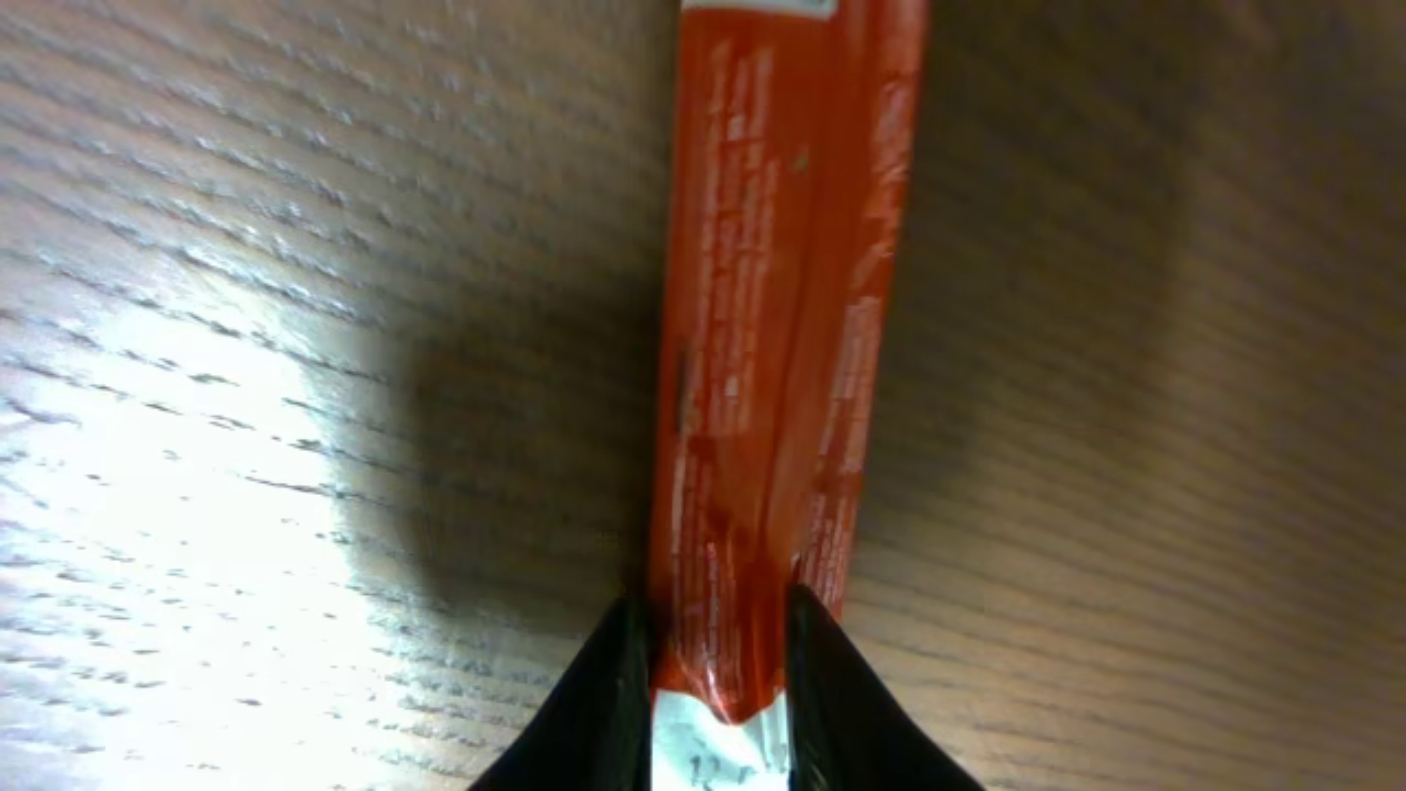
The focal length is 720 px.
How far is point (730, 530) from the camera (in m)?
0.09
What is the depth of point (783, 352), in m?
0.09
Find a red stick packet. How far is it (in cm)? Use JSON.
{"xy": [798, 67], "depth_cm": 7.6}
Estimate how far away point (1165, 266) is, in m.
0.10
